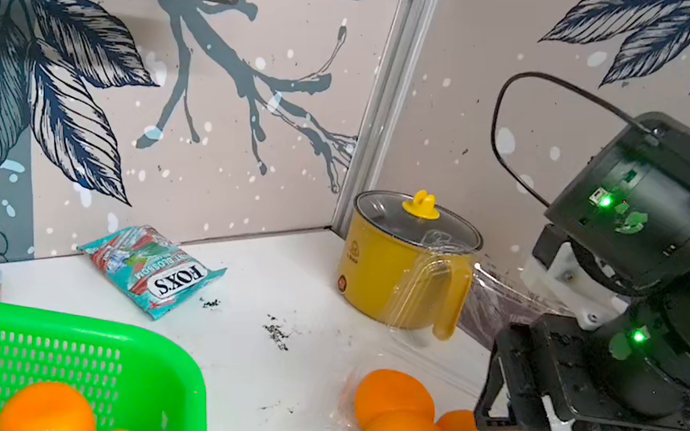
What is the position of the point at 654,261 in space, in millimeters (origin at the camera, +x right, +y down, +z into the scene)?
(145, 24, 315)

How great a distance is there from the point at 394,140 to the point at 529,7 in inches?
10.51

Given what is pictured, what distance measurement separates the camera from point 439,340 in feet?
2.517

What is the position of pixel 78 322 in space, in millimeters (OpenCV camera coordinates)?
(-217, 81, 401)

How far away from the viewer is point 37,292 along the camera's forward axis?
56.4 centimetres

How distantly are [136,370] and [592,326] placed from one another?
0.329m

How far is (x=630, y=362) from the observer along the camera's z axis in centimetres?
35.4

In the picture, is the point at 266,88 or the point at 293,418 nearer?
the point at 293,418

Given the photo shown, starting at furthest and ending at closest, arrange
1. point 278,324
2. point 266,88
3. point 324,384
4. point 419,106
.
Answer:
point 419,106, point 266,88, point 278,324, point 324,384

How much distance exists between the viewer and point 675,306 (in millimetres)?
335

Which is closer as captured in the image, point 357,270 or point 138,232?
point 138,232

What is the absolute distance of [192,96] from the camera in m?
0.746

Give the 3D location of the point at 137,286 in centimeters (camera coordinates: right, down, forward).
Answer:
(-24.7, 7.9, 60.6)

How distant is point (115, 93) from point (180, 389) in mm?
426

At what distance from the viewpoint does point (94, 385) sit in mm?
407

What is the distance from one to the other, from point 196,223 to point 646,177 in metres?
0.641

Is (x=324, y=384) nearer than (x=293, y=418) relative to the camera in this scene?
No

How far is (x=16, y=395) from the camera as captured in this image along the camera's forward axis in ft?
1.187

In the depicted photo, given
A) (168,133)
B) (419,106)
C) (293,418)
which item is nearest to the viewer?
(293,418)

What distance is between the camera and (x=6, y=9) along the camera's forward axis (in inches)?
21.23

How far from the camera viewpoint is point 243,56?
2.553 ft

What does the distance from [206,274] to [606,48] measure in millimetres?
526

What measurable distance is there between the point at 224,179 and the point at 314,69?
209 mm
